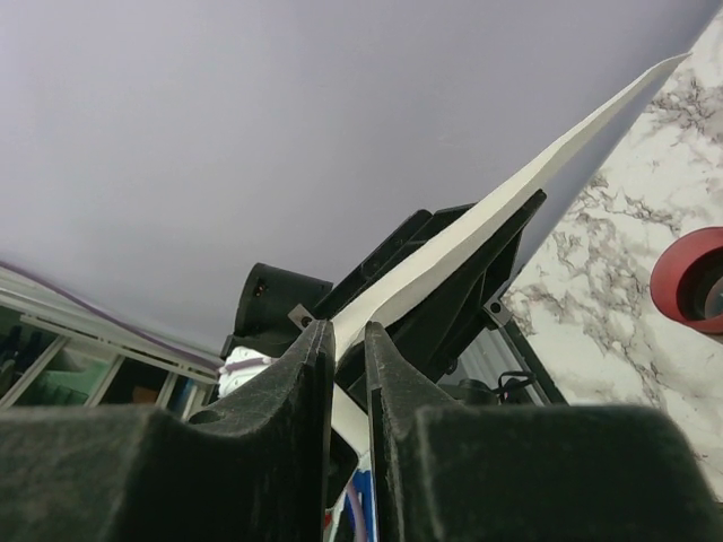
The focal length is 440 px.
Query: The surface at column 105, row 88 closer than 0.4 metres to the lens?
Result: nope
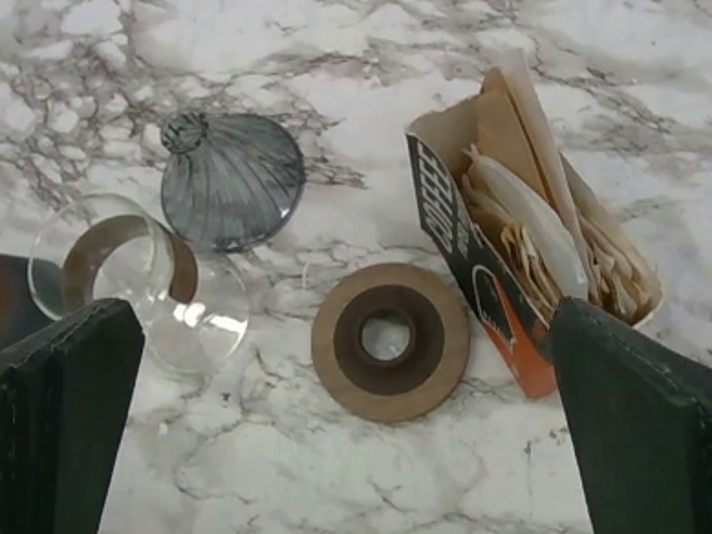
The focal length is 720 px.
Query: The surface at column 315, row 234 closer than 1 metre to the lens?
Result: yep
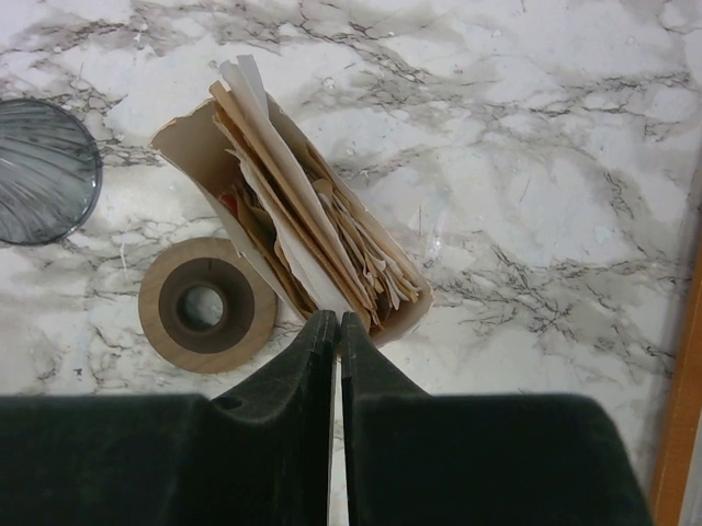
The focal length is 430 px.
Query: The surface at column 470, row 369 closer than 0.2 metres to the lens?
Result: nope
